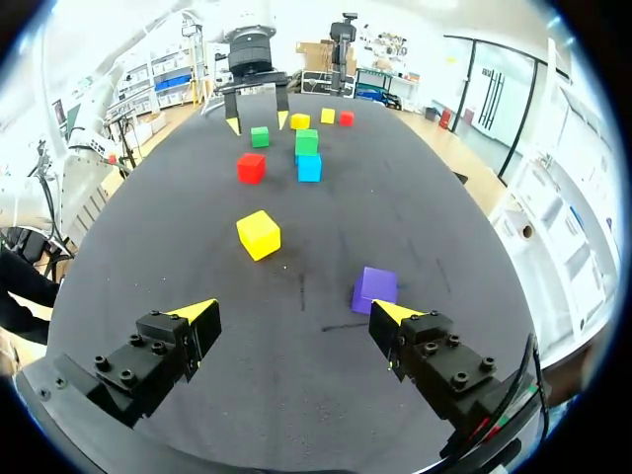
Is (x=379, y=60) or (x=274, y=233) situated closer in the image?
(x=274, y=233)

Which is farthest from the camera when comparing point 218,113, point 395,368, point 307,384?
point 218,113

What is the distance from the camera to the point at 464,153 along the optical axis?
89.22 inches

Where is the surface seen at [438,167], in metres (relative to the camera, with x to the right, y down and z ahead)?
(0.275, -0.129, 0.345)

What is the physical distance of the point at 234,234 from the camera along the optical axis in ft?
0.715

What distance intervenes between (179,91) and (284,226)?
14.170 ft

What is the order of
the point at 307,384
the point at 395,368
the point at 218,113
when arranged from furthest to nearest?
1. the point at 218,113
2. the point at 307,384
3. the point at 395,368

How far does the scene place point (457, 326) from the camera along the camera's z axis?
0.148 meters

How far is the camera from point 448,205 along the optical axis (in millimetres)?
267

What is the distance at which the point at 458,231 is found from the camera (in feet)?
0.760

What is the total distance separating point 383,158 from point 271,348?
344mm

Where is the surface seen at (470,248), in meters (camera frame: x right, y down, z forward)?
(0.223, 0.024, 0.212)

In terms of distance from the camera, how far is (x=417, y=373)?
0.160ft

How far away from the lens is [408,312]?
76mm

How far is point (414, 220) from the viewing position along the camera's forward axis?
0.241m

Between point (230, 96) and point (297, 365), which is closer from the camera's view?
point (297, 365)

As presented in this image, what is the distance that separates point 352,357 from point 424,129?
3.562 metres

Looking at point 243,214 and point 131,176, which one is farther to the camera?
point 131,176

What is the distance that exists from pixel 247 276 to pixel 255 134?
259 mm

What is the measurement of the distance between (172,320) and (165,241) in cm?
18.2

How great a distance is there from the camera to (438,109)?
2.952 m

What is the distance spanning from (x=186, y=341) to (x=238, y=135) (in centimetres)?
41.5

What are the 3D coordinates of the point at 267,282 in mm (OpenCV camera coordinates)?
(-33, 47, 182)
